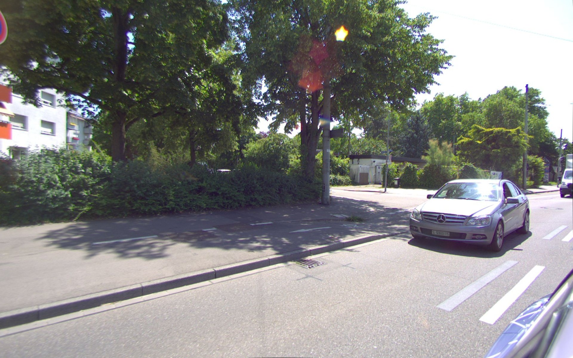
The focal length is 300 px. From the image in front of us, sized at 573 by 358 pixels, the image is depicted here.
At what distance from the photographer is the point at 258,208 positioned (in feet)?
35.0

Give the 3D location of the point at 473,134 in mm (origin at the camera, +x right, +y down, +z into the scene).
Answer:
(21227, -4343, 32911)

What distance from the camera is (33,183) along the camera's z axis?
7.03 metres

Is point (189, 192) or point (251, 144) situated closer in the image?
point (189, 192)

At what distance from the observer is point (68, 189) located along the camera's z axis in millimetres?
7838

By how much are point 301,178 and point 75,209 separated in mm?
9119

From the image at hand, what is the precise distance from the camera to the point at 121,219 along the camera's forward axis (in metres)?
7.72

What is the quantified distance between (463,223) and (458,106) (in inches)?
3335

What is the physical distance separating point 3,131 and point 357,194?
85.5ft

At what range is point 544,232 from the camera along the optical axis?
7.82m

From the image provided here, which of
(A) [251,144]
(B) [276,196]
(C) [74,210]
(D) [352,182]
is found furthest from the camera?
(A) [251,144]

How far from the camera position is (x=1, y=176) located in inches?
258

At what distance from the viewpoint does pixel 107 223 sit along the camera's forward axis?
7.22 metres

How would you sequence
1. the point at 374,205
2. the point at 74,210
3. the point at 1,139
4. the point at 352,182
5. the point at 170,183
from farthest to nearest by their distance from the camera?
the point at 352,182, the point at 1,139, the point at 374,205, the point at 170,183, the point at 74,210

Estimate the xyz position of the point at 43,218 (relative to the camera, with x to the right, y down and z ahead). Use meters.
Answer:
(-5.73, 1.00, 7.09)

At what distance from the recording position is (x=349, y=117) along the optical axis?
19846mm

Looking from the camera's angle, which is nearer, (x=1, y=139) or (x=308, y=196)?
(x=308, y=196)

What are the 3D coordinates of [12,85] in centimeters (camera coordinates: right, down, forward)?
(-866, -278, 949)

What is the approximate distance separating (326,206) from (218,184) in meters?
4.72

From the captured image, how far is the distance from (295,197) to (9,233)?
28.9 feet

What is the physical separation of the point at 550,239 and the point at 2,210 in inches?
500

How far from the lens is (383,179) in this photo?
98.3 feet

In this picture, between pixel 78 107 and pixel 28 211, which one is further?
pixel 78 107
